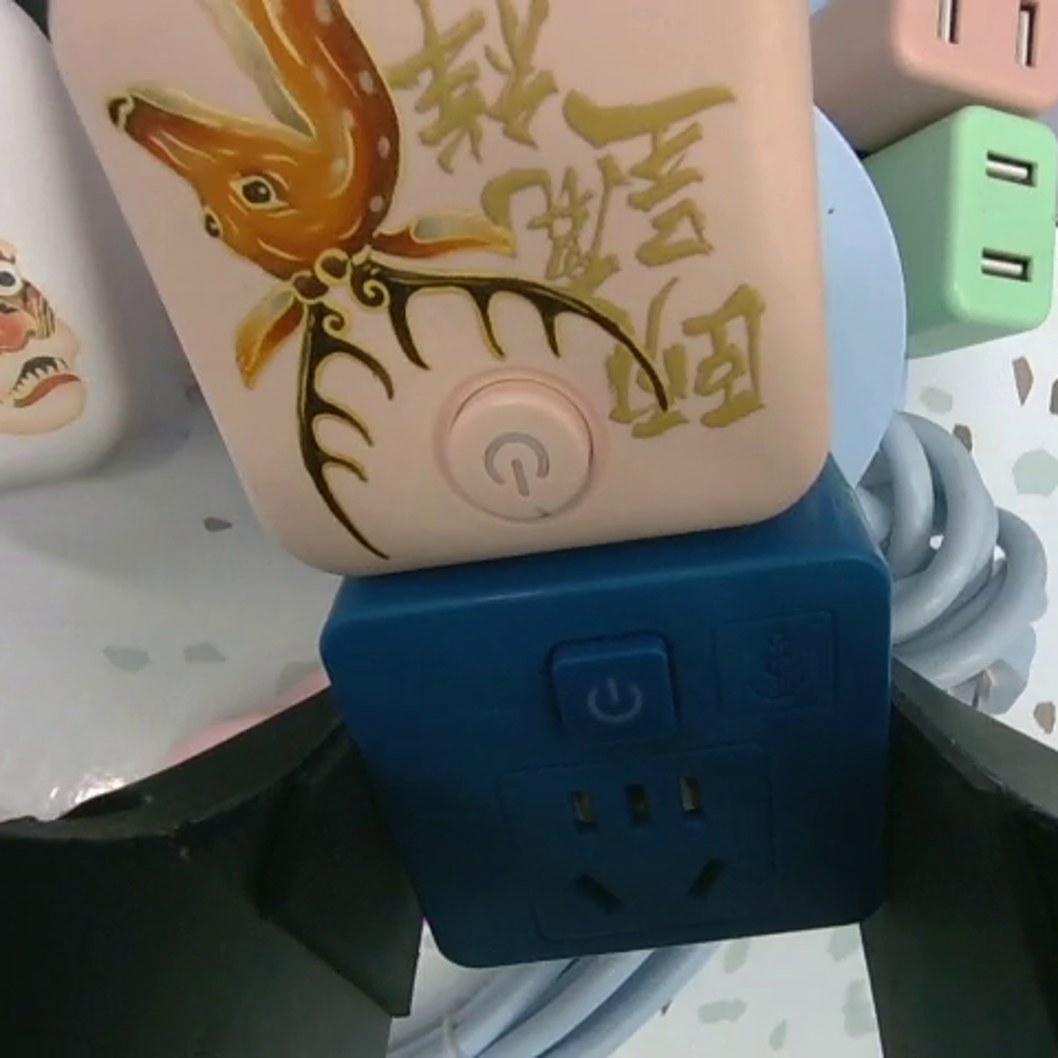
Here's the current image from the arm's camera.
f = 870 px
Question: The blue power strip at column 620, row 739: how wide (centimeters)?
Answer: 5.7 cm

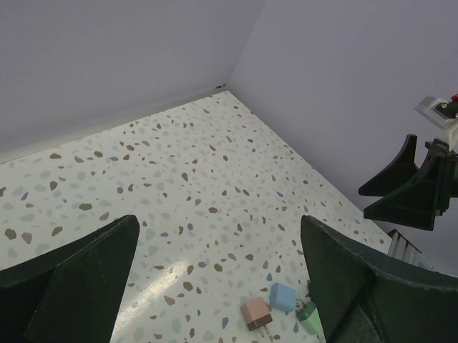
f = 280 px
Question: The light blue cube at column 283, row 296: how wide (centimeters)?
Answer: 5.0 cm

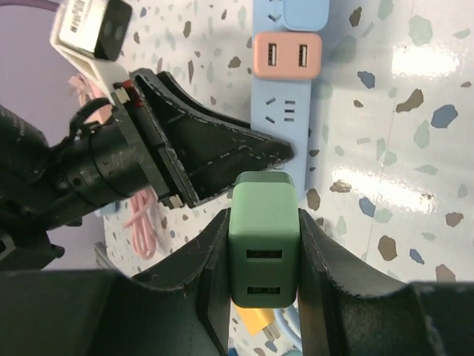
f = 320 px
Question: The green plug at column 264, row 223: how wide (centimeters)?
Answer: 2.4 cm

